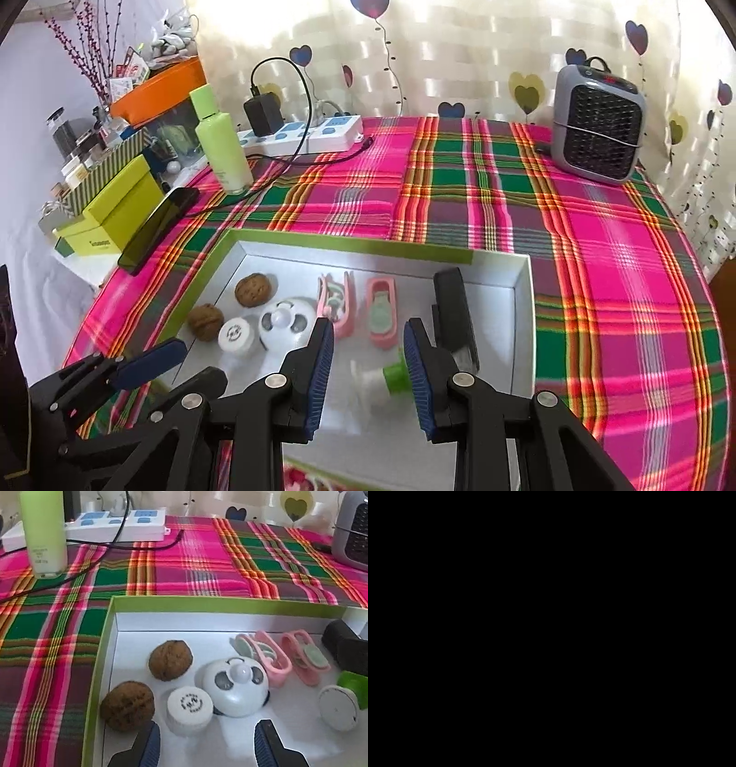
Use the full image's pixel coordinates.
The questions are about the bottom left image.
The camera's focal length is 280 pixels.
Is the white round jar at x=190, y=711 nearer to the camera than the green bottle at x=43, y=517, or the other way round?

white round jar

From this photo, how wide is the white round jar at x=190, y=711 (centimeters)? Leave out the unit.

3

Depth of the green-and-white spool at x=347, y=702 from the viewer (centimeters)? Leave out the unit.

16

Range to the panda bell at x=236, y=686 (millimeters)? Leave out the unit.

171

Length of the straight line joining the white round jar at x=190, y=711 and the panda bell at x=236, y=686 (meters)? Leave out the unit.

0.03

